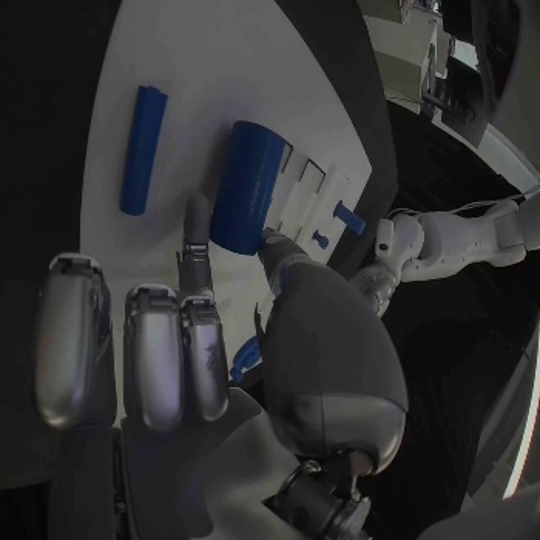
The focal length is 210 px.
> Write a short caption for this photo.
A robotic hand reaches toward blue objects on a white surface.
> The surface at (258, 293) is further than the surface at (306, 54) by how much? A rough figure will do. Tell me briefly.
Around 119 mm deeper.
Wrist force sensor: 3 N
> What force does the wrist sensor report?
The wrist sensor reports a force of 3 N.
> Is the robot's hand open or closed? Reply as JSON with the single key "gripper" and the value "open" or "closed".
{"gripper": "open"}
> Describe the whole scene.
A grey robotic hand with several fingers reaches over a white surface holding a number of blue objects, including a thick cylinder and a longer, thinner piece. A light-coloured robot arm comes in from the right, and the surroundings are mostly dark.
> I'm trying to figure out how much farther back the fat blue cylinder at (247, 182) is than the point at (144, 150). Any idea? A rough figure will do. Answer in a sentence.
The gap is 30 mm.
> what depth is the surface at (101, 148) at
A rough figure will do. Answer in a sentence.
I'd estimate 72 mm.
